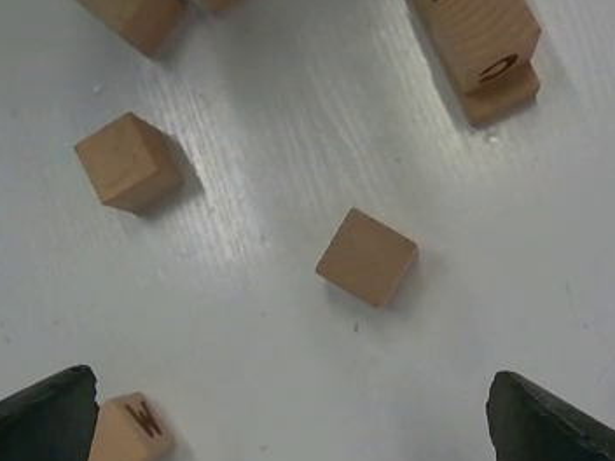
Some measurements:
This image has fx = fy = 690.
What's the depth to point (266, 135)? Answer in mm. 314 mm
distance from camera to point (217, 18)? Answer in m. 0.324 m
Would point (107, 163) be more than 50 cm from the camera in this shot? Nope
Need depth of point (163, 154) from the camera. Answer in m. 0.307 m
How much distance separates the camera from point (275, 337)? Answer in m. 0.304 m
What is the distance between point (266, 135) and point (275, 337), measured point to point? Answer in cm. 9.1 cm
